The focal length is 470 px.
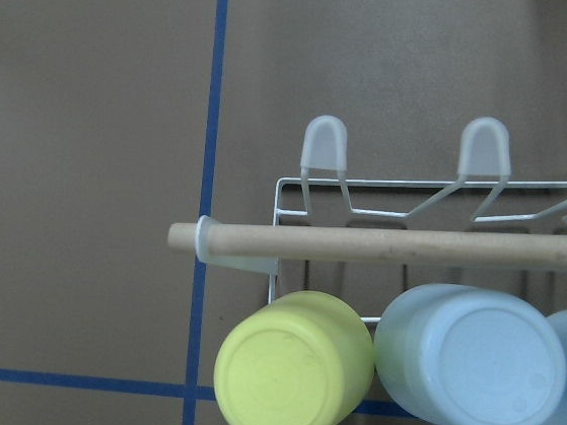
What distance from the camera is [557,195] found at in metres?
0.337

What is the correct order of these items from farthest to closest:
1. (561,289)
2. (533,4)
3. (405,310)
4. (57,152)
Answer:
(57,152) → (533,4) → (561,289) → (405,310)

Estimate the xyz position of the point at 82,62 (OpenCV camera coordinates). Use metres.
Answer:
(-0.184, -0.138, 0.432)

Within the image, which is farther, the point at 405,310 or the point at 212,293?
the point at 212,293

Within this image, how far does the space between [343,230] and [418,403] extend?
0.273ft

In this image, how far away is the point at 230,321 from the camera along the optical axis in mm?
365

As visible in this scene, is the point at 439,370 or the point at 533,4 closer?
the point at 439,370

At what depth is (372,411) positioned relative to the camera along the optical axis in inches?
13.14

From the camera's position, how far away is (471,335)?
7.28 inches

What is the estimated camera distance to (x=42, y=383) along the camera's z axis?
1.260 ft

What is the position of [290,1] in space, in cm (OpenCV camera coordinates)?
(0.6, -18.1, 40.4)

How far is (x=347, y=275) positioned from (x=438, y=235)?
17.8 centimetres

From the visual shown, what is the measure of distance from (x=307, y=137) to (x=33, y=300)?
31.1cm

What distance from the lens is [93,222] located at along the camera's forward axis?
0.402 metres

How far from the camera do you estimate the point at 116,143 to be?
0.411 m

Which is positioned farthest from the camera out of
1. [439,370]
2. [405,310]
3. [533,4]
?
[533,4]

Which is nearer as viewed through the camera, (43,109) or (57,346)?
(57,346)

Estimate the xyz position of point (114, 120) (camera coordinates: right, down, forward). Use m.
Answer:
(-0.150, -0.082, 0.415)

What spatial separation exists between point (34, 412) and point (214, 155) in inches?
10.11

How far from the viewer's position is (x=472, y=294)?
19.2 cm

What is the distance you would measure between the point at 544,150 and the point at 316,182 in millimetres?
168

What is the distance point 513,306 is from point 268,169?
233 millimetres

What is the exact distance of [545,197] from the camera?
33.8 centimetres
